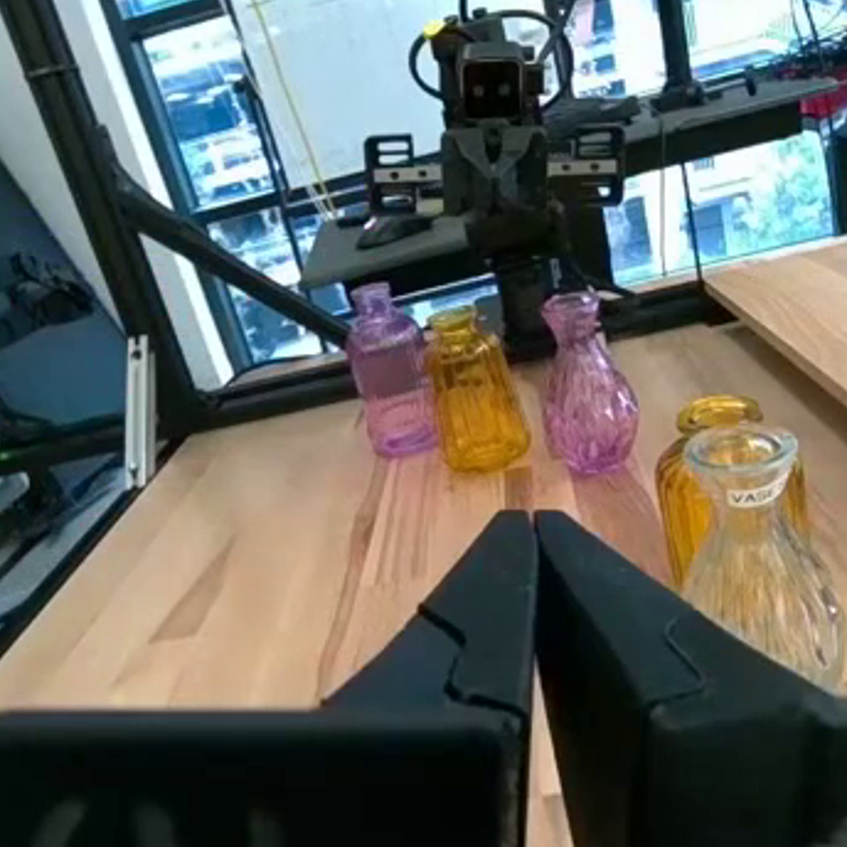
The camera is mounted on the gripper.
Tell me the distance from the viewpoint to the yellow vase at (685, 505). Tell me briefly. Estimated at 32.1 centimeters.
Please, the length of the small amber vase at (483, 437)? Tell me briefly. Best guess, 11.4 centimeters.
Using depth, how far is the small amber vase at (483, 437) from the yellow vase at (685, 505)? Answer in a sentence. That's roughly 24.0 centimeters.
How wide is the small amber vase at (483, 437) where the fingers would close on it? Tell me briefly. Around 5.4 centimeters, I'd say.
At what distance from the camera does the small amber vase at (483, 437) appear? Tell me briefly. Close to 54.8 centimeters.
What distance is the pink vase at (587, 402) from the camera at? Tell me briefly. 50.0 centimeters from the camera.
